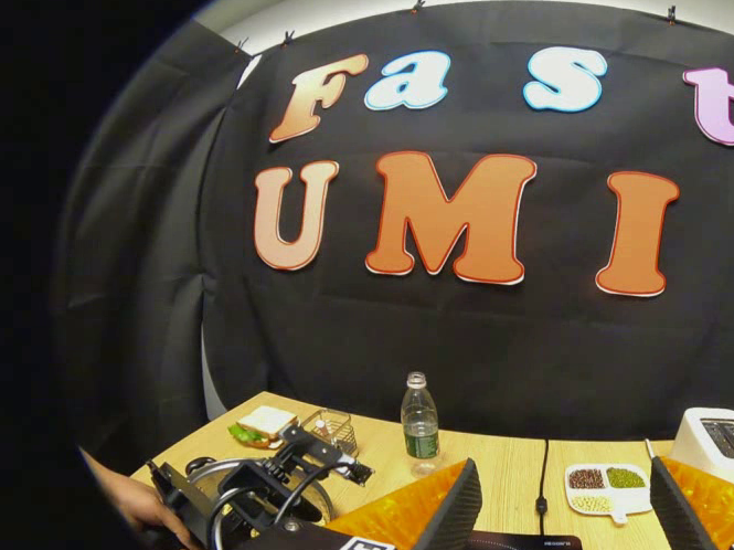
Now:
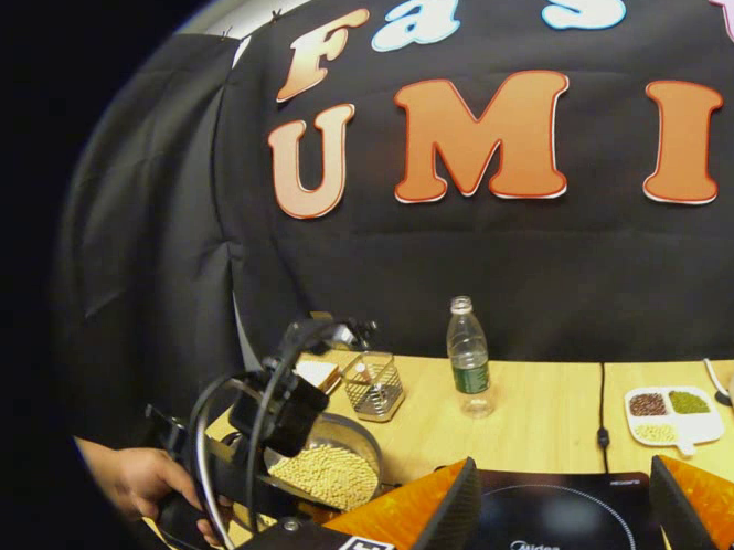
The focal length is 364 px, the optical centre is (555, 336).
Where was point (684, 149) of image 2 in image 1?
[638, 243]
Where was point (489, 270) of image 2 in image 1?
[446, 346]
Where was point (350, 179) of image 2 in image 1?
[325, 238]
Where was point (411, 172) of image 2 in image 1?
[382, 243]
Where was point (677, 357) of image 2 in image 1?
[617, 437]
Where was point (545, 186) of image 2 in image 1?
[504, 273]
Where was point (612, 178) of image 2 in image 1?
[567, 268]
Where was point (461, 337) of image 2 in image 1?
[415, 408]
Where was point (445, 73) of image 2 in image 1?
[426, 145]
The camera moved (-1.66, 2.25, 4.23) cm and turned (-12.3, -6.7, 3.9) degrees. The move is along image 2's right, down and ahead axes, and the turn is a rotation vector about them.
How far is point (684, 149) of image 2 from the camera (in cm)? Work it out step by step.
In image 1: (638, 243)
Lens distortion: too large to triangulate
Depth ≈ 53.9 cm
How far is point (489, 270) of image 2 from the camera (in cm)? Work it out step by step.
In image 1: (446, 346)
Lens distortion: too large to triangulate
Depth ≈ 68.4 cm
